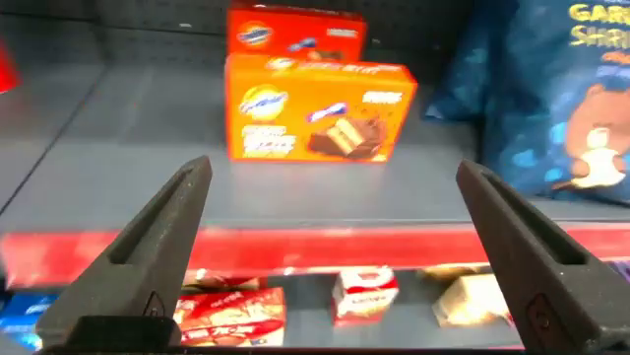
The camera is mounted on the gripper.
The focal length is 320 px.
real distance the blue bag near (551,99) to the spot at pixel (64,139) = 48.8 centimeters.
the spot at pixel (571,216) range from camera = 33.0 centimeters.
less depth (the blue bag near (551,99) vs the spot at pixel (174,42)) = The blue bag near (551,99).
